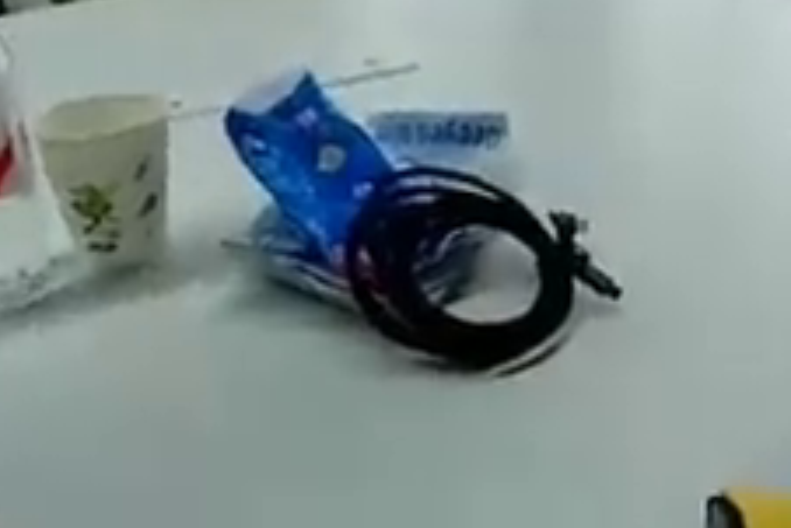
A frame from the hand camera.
<question>When the paper cup is dragged toward the photo's centre, which side of it trails, right or left?</question>
<answer>left</answer>
<question>If this photo were rotated 90 degrees counterclockwise, would the paper cup end up nearer the bottom or top?</question>
<answer>bottom</answer>
